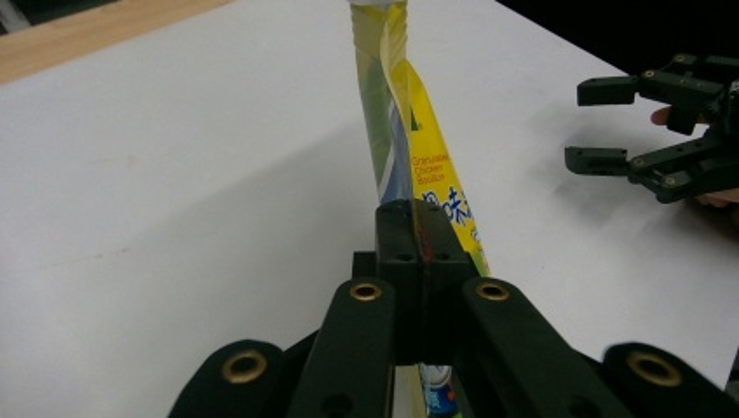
<question>What's the camera depth reading for the surface at (x=51, y=70)? Answer in a sentence.</question>
<answer>I'd say 296 mm.</answer>
<question>In terms of distance from the camera, does the surface at (x=265, y=84) exceed the surface at (x=630, y=281)?</question>
<answer>Yes.</answer>
<question>Need depth of the surface at (x=680, y=154) from the camera. Answer in a sentence.</question>
<answer>The depth is 242 mm.</answer>
<question>What depth would a depth sensor at the camera report for the surface at (x=58, y=317)? Answer in a sentence.</question>
<answer>It's 204 mm away.</answer>
<question>How far away from the viewer does the surface at (x=72, y=385) sit? Answer in a sentence.</question>
<answer>It's about 188 mm away.</answer>
